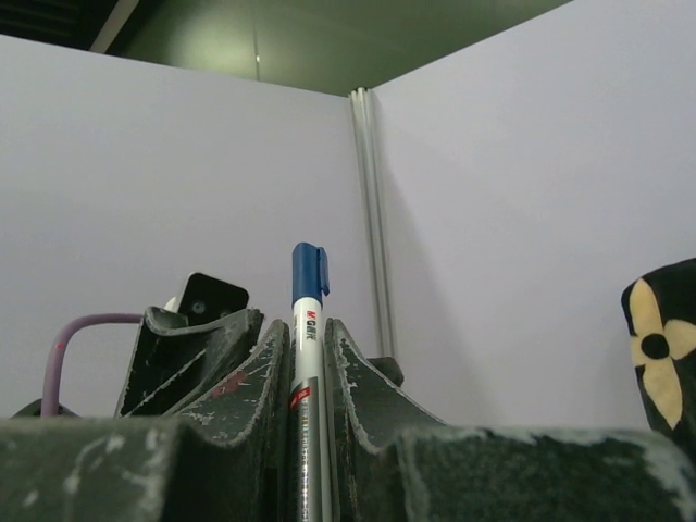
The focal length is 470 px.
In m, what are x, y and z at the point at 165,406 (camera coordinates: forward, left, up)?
(0.177, 0.070, -0.056)

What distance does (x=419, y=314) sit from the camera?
3.098 ft

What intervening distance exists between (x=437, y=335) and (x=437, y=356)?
0.132ft

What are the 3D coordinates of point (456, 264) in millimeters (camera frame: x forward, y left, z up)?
(874, -197, -7)

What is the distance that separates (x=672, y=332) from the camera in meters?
0.531

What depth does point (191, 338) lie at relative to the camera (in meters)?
0.186

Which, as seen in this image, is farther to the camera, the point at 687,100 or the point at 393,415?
the point at 687,100

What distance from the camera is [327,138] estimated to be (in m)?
0.959

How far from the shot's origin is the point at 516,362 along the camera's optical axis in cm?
79.9

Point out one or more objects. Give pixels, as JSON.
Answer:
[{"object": "white marker", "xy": [307, 360]}]

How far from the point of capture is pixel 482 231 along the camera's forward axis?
2.736ft

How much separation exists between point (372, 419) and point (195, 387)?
0.346 feet

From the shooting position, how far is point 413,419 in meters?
0.075

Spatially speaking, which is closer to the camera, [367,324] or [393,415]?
[393,415]

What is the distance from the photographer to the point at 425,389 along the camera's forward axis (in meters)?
0.938

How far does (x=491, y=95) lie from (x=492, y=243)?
250mm

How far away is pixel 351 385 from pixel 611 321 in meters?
0.708
